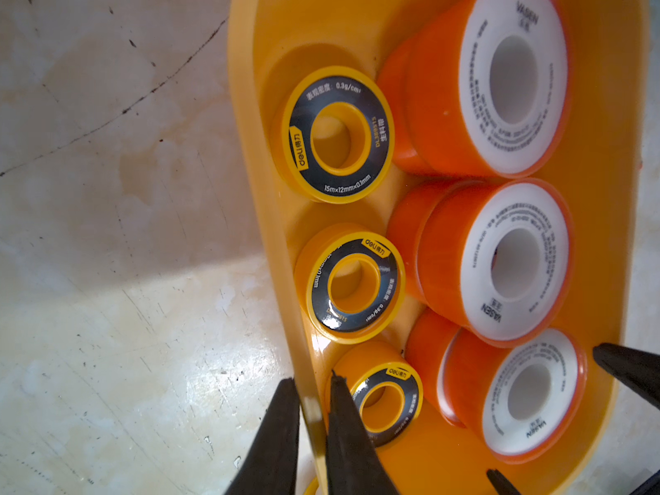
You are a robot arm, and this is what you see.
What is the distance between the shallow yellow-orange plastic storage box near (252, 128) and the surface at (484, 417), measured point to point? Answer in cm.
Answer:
15.9
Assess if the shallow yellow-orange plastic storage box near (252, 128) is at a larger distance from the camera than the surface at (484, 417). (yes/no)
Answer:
No.
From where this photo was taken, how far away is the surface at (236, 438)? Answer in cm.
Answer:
14.8
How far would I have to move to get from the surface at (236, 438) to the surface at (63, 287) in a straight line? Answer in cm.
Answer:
10.8
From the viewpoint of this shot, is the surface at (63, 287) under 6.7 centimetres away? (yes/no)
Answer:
No.
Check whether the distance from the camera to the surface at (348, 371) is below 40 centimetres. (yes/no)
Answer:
Yes.
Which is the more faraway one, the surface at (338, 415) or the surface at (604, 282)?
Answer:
surface at (604, 282)
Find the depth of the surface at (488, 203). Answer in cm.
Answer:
11.9
